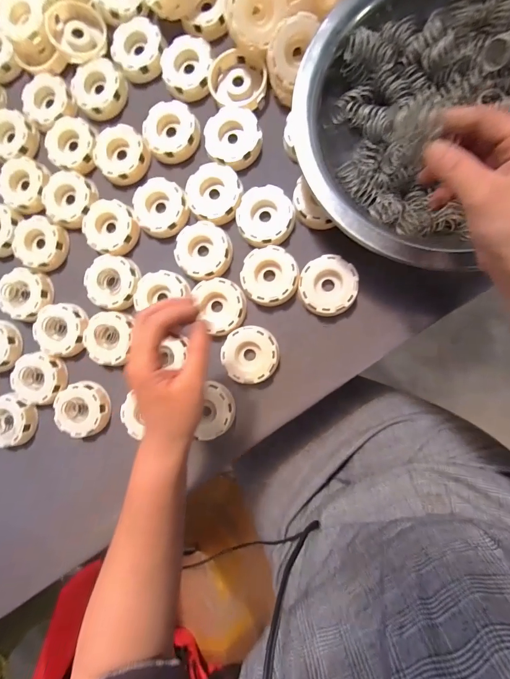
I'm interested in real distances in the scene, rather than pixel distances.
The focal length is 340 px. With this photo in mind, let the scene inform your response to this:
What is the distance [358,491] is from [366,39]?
48.8 cm

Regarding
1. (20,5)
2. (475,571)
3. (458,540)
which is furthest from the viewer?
(20,5)

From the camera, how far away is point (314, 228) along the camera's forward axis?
0.398 meters

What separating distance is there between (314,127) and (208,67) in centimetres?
16.9

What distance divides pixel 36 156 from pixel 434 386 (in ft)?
3.823

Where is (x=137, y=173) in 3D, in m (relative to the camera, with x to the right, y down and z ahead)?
(-0.148, -0.210, 0.436)

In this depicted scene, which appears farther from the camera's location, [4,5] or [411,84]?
[4,5]

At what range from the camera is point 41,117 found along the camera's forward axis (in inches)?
17.75

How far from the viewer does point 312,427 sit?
51.3 centimetres

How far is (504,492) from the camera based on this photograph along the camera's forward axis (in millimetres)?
367

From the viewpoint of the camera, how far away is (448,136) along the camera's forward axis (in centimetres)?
23.5

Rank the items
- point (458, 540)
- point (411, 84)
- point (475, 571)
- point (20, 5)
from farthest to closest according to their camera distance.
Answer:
point (20, 5) > point (411, 84) > point (458, 540) > point (475, 571)

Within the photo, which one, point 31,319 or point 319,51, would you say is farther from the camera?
point 31,319

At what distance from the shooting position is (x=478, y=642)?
17.5cm

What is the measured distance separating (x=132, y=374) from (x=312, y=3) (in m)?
0.438

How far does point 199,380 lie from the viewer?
278mm

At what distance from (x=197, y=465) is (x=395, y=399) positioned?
11.37 inches

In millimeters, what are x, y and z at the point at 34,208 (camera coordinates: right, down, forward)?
(-290, -173, 455)

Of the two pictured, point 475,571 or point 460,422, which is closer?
point 475,571

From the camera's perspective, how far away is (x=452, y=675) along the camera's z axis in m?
0.171

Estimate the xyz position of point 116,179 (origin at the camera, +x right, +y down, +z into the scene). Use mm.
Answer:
(-176, -203, 435)

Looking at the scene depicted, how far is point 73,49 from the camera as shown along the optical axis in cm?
44.5

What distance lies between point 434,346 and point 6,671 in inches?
57.07
